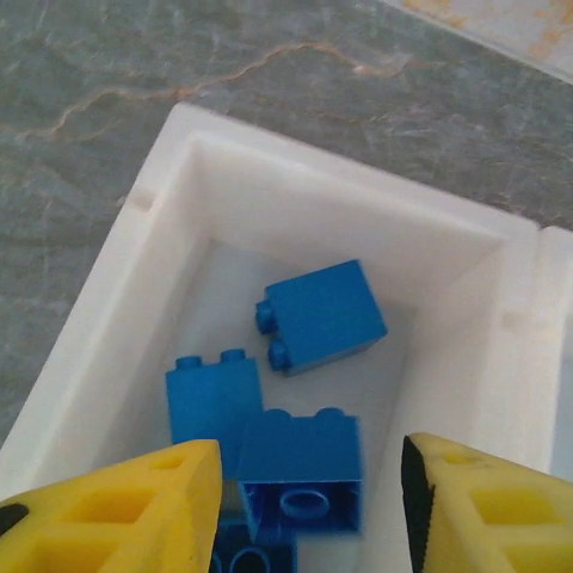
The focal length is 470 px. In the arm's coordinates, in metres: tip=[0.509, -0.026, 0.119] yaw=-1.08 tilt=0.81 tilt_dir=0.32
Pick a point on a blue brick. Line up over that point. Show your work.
Blue brick: pixel (301, 472)
Spot straight below the gripper: (284, 459)
Error right in the image ≈ 0.004 m
Error up in the image ≈ -0.002 m
Image right, in the arm's axes = (cos(yaw), sin(yaw)) = (cos(-1.08), sin(-1.08)) = (0.471, -0.882)
Image up, in the arm's axes = (-sin(yaw), cos(yaw)) = (0.882, 0.471)
Move = error right × image right + error up × image up = 0.004 × (0.471, -0.882) + (-0.002) × (0.882, 0.471) = (0.000, -0.004) m
Target = tip + move = (0.509, -0.026) + (0.000, -0.004) = (0.509, -0.030) m
Distance to move = √(0.000² + (-0.004)²) = 0.004 m
Already lined up (within 0.02 m)? 0.004 < 0.02, so yes
